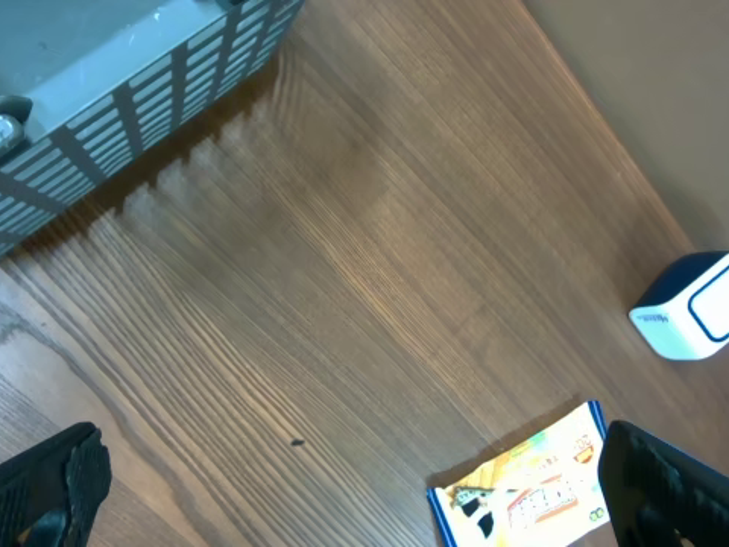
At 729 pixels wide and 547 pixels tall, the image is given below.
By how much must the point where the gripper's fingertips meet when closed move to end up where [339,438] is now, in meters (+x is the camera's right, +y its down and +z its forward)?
(-0.022, 0.129, 0.392)

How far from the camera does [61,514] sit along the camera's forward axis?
8.2cm

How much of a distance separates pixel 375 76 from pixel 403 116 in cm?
4.9

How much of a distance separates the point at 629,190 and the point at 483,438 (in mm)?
354

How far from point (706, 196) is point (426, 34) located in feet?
1.29

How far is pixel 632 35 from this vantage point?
53.3cm

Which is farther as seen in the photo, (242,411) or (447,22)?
(447,22)

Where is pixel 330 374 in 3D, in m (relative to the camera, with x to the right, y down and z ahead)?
(-0.034, 0.100, 0.487)

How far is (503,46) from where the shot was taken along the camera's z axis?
0.57m

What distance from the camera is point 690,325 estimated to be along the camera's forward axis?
557mm

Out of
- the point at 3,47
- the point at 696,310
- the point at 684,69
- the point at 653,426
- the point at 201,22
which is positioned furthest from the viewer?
the point at 653,426

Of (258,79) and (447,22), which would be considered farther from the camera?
(447,22)

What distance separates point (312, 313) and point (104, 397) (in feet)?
0.65

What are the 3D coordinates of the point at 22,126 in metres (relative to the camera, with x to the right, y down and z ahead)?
(-0.156, -0.067, 0.219)

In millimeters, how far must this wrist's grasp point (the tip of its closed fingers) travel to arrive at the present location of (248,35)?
314

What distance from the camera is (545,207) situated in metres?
0.57

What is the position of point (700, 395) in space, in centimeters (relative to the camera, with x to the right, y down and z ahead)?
(43.4, 15.8, 63.9)

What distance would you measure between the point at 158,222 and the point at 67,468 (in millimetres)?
392

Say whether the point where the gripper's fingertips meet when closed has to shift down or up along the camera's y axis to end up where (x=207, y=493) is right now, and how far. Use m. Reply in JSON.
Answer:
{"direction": "down", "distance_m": 0.167}

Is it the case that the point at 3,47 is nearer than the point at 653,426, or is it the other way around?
the point at 3,47

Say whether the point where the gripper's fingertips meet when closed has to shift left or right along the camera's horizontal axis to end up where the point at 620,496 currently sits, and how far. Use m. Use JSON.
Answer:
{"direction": "right", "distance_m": 0.050}

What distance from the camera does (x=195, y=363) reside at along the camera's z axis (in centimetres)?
44.7

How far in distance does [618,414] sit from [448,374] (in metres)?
0.24

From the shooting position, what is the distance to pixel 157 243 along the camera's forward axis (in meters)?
0.44

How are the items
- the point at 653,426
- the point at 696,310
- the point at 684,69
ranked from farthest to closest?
the point at 653,426, the point at 696,310, the point at 684,69

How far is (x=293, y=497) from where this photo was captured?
1.545ft

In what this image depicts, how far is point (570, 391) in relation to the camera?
22.64 inches
